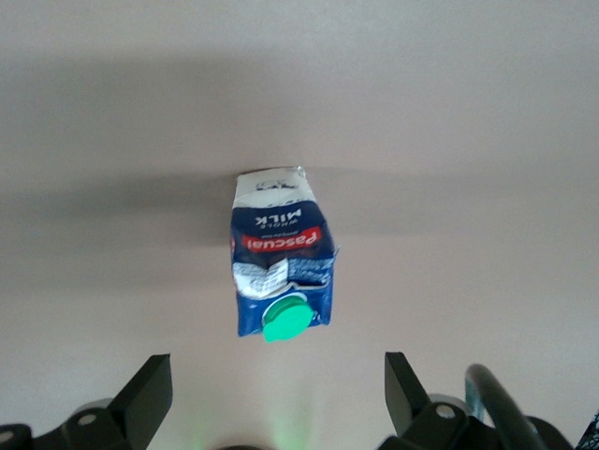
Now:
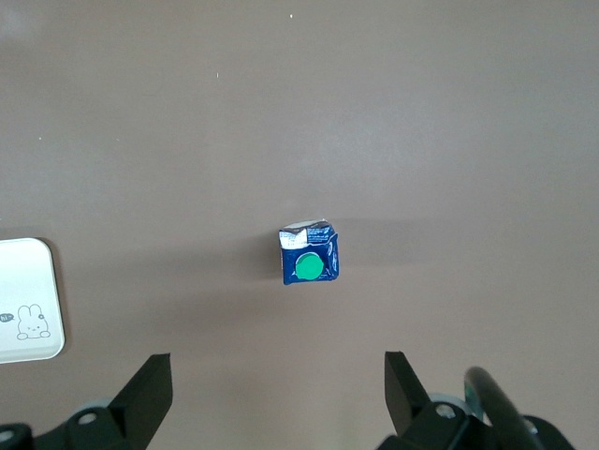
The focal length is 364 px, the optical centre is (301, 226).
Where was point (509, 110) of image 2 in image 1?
out of view
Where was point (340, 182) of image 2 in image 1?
[335, 106]
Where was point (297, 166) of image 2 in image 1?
[264, 72]
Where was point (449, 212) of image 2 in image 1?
[489, 165]
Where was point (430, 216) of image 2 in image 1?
[461, 169]
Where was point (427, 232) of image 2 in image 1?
[451, 191]
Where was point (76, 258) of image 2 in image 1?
out of view
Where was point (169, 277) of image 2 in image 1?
[55, 241]
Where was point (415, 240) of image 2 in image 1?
[431, 202]
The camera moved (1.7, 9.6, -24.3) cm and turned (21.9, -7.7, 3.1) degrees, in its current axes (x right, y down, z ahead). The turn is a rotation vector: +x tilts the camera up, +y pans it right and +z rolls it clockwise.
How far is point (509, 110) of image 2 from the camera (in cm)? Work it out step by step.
In image 1: out of view, so can't triangulate
Depth ≈ 61.3 cm
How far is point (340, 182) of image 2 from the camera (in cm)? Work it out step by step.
In image 1: (335, 106)
Lens distortion: small
Corrected for the turn = (335, 106) rotated by (-21.9, 7.7, -3.1) degrees = (380, 246)
Disparity in y = 246 - 182 = 64 px
Pixels from centre = 246 - 226 = 20 px
Depth = (focal length · move down - pixels from centre · move ahead) / disparity = (364 · 9.6 - 20 · (-24.3)) / 64 = (3494.4 - (-486)) / 64 = 3980.4 / 64 = 62.2 cm
